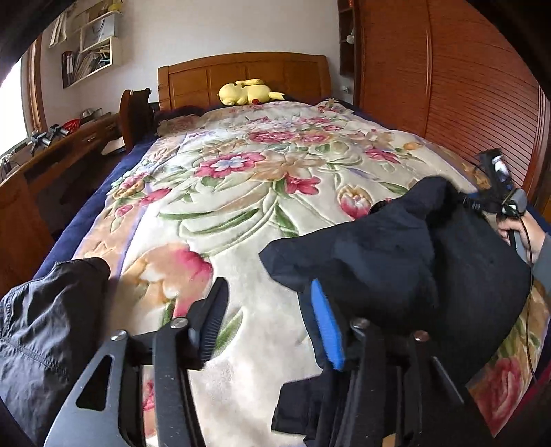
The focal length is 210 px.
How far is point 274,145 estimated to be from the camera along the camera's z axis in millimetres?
714

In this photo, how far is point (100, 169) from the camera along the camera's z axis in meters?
0.92

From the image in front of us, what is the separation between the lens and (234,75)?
1.30 meters

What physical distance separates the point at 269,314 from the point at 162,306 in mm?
137

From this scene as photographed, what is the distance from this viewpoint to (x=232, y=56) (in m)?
1.23

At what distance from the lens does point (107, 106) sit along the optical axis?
1204mm

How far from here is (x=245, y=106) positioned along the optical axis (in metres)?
1.27

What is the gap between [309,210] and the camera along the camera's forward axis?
38.5 cm

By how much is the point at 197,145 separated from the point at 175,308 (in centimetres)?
71.7

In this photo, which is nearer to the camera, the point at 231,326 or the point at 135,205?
the point at 231,326

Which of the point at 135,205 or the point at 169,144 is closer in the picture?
the point at 135,205

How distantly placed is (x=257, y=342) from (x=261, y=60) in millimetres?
1827

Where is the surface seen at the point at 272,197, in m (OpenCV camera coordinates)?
(0.005, -0.067, 0.428)

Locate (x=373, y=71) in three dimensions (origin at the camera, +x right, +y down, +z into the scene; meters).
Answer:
(0.722, -1.113, 1.039)

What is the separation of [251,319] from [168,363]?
0.18m

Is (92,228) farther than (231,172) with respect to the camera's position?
No

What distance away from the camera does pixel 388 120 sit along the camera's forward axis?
1096 mm

